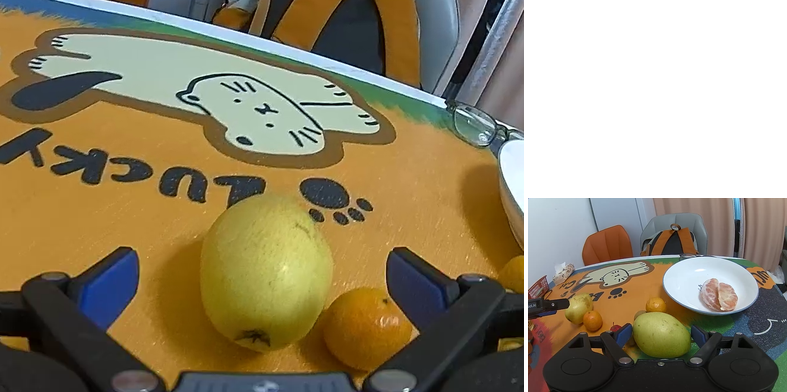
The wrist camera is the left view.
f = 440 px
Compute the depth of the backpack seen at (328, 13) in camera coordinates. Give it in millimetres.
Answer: 702 mm
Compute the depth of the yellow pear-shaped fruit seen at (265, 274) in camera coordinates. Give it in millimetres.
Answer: 170 mm
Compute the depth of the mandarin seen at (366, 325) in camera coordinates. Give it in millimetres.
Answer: 186 mm
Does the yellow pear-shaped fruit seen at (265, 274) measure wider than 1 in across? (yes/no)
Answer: Yes
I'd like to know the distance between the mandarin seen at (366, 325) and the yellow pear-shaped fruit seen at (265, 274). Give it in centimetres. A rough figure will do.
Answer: 6 cm
